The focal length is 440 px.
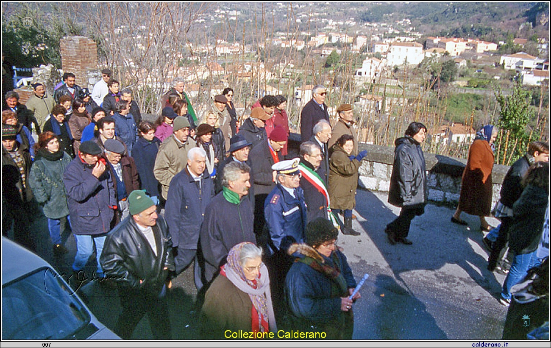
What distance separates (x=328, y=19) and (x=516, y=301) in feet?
29.1

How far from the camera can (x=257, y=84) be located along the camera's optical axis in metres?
10.0

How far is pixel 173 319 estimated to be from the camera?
4.06 m

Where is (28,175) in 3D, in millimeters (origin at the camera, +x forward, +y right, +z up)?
(5035, -2860, -20)

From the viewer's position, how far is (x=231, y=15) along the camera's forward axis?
34.4 feet

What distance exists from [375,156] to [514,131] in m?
4.61

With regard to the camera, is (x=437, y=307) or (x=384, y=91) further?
(x=384, y=91)

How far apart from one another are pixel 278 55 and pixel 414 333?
24.0ft

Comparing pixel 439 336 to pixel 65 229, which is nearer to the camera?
pixel 439 336

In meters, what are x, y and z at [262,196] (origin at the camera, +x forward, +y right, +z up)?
(5.18, -0.16, -0.26)

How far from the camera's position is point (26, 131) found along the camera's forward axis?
660 cm

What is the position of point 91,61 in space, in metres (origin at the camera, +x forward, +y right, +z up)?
(12.12, -5.13, 3.13)

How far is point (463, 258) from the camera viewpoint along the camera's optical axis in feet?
17.3

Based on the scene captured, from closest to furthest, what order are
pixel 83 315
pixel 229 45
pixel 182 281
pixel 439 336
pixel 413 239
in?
pixel 83 315 → pixel 439 336 → pixel 182 281 → pixel 413 239 → pixel 229 45

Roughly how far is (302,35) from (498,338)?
7770 mm

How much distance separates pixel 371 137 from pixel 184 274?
538cm

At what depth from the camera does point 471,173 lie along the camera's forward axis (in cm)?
578

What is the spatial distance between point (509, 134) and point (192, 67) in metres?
7.83

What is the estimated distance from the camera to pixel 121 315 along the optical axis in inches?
139

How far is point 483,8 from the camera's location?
19.2 meters

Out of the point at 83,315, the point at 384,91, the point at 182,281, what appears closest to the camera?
the point at 83,315

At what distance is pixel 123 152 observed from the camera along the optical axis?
15.5 feet

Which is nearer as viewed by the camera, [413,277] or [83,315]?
[83,315]
